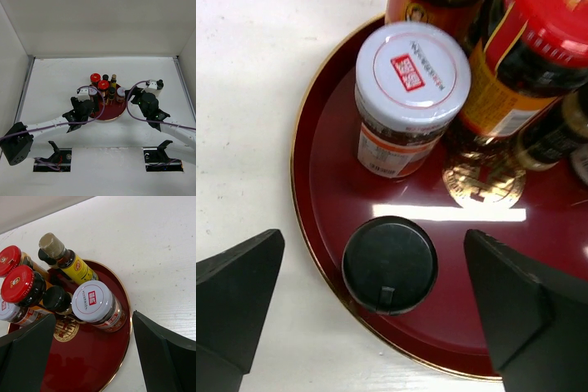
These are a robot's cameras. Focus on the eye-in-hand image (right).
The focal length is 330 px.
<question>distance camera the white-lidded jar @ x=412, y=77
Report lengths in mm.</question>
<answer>Close to 169 mm.</answer>
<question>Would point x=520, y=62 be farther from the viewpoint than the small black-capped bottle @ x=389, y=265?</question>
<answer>Yes</answer>
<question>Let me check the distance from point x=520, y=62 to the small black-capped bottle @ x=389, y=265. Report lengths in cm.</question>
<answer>approx 11 cm</answer>
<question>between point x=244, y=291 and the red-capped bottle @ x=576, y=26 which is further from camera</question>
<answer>The red-capped bottle @ x=576, y=26, by depth.</answer>
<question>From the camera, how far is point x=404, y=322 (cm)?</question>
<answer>The depth is 23 cm.</answer>
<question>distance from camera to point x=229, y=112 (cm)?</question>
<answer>Depth: 25 cm.</answer>
